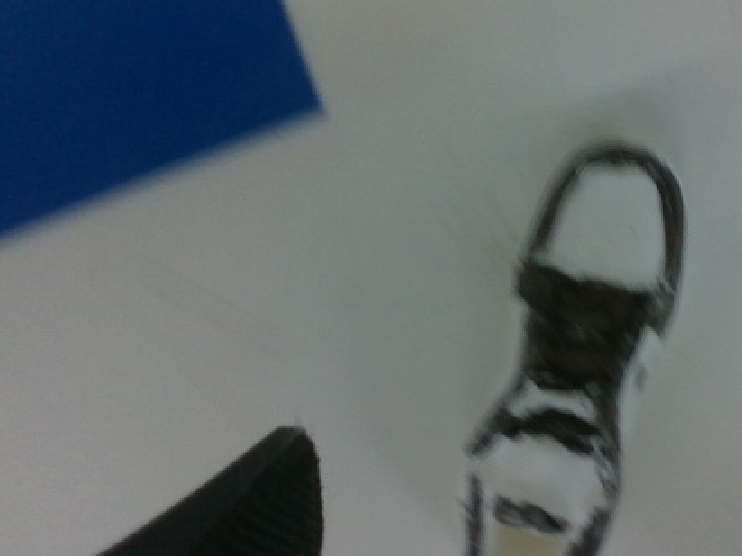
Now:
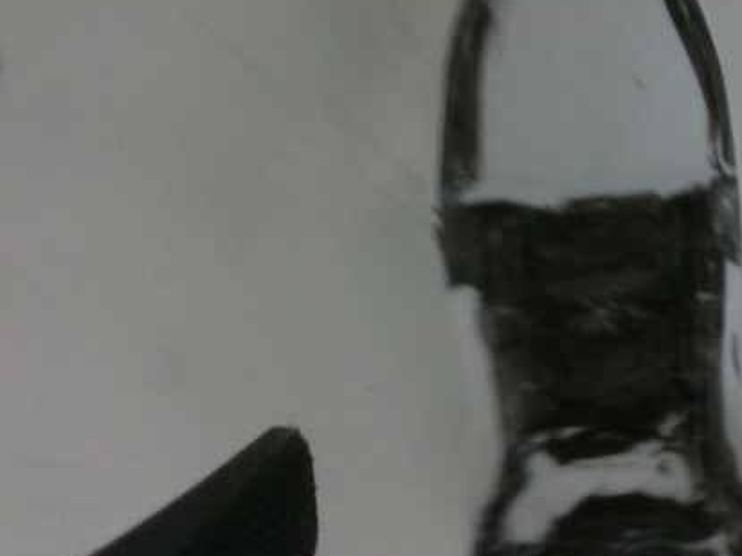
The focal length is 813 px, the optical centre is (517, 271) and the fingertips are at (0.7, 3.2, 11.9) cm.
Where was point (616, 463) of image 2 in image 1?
[564, 395]
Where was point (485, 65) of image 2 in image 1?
[566, 201]
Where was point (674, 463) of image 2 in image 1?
[588, 403]
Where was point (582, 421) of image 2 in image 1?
[553, 372]
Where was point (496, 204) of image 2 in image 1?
[553, 269]
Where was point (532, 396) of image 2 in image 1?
[536, 356]
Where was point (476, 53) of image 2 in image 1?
[562, 191]
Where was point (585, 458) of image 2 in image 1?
[551, 389]
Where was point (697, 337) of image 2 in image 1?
[618, 355]
